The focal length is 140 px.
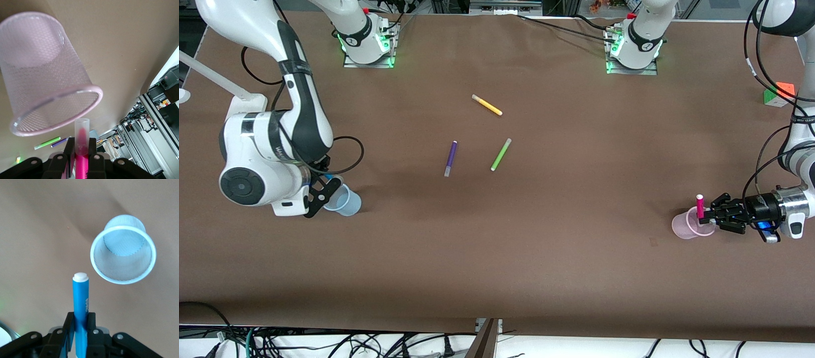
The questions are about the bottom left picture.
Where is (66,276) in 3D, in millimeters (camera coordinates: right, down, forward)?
(-57, 19, 358)

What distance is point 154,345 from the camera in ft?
1.365

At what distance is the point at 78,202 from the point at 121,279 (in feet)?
0.526

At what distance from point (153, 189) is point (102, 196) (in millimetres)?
83

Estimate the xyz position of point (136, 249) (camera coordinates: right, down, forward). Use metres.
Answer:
(0.091, -0.037, 0.279)

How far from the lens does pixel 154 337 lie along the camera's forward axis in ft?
1.305

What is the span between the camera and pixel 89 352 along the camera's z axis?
88 mm

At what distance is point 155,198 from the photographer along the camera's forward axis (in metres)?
0.234

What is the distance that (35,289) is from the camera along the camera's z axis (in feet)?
1.335

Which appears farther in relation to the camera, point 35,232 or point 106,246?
point 35,232

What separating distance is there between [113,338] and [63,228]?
0.242m

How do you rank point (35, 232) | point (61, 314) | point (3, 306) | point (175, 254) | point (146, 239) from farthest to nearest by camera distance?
point (3, 306) → point (61, 314) → point (35, 232) → point (175, 254) → point (146, 239)

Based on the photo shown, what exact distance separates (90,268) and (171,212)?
18.8 centimetres

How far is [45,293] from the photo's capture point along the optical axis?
1.332ft

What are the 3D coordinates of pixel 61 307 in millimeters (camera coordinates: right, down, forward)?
(-81, 112, 420)

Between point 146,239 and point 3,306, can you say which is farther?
point 3,306

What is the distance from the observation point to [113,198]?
24.8 cm

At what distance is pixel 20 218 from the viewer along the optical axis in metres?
0.306

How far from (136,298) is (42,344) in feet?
0.913

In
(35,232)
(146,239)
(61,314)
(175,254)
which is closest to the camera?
(146,239)

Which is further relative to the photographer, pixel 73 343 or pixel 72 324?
pixel 73 343

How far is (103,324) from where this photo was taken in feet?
1.372

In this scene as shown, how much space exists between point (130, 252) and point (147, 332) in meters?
0.247
